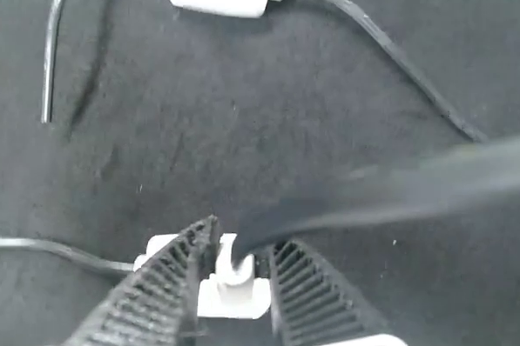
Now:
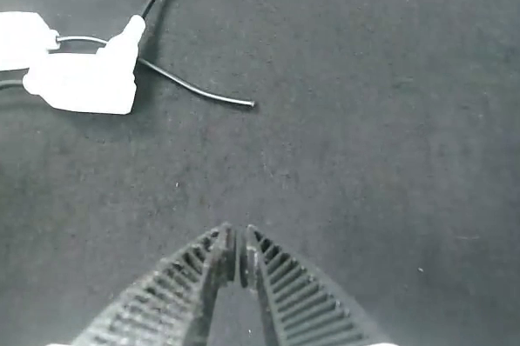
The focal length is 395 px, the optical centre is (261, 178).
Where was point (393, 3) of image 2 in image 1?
out of view
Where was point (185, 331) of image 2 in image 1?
on the gripper
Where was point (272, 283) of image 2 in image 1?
on the gripper
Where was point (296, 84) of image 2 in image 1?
out of view
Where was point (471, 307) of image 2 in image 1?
out of view
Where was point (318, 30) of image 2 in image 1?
out of view
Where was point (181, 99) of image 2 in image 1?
[438, 132]
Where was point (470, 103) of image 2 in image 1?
out of view
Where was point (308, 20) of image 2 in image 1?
out of view
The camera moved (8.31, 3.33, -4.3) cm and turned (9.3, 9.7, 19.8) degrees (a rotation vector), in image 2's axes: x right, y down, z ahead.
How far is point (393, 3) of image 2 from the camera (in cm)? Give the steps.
Match in image 1: out of view, so can't triangulate
Depth by eye ≈ 23.0 cm
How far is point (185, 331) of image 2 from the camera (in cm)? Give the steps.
Match in image 1: it moves with the camera, so can't triangulate
Depth by eye ≈ 8.5 cm
